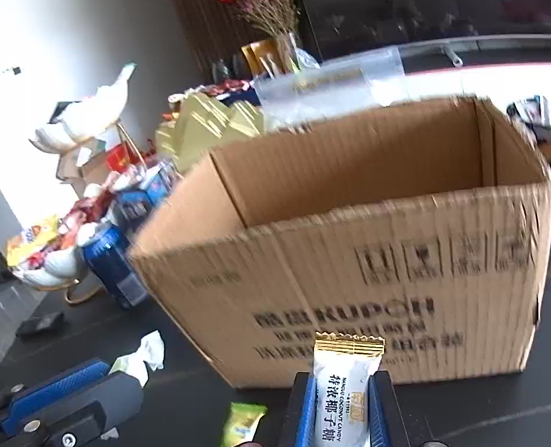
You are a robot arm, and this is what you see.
**Question:** The green candy packet at (x=241, y=423) is how far from the camera? (Unit: centimetres) Reply in plain English.
**Answer:** Along the camera's viewing axis, the green candy packet at (x=241, y=423) is 23.9cm out.

**Question:** What's the distance from my viewpoint to the cardboard box at (x=353, y=245)? (Unit: centimetres) Reply in plain English.
**Answer:** The cardboard box at (x=353, y=245) has a depth from the camera of 16.0cm.

**Question:** Is the gap between the camera and pixel (x=98, y=296) smaller than 20cm? Answer yes or no.
**Answer:** No.

**Question:** distance from camera to pixel (x=498, y=367)? (Unit: centimetres) Reply in plain English.
**Answer:** From the lens, pixel (x=498, y=367) is about 19.3cm away.

